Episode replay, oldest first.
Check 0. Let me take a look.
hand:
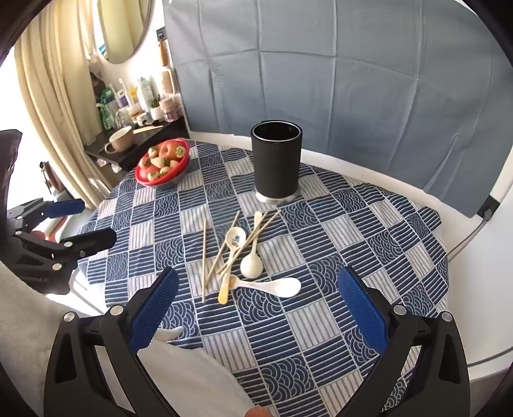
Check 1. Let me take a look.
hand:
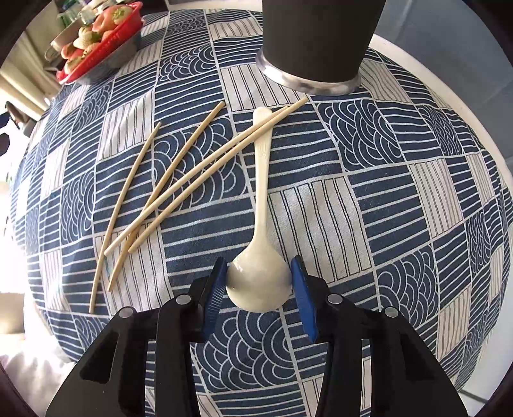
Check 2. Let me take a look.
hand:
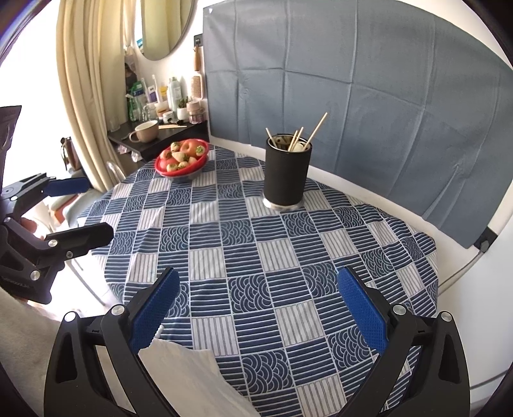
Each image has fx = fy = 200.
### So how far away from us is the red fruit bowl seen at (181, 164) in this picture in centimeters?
52.0 cm or so.

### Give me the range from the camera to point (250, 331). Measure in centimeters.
I'd estimate 28.8 cm.

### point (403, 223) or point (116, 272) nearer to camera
I'd say point (116, 272).

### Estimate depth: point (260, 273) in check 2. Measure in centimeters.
Approximately 37.1 cm.

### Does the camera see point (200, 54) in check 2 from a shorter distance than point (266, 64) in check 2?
no

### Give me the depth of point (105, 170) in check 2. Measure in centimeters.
Depth: 93.2 cm.

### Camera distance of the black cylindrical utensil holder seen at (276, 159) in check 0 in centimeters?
Maybe 37.5 cm.

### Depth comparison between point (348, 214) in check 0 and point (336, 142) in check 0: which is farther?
The farther one is point (336, 142) in check 0.

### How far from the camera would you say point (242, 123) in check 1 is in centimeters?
About 15.1 cm from the camera.

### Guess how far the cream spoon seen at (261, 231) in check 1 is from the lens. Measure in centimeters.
Approximately 12.6 cm.

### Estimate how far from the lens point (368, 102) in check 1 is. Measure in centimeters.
Looks like 15.4 cm.

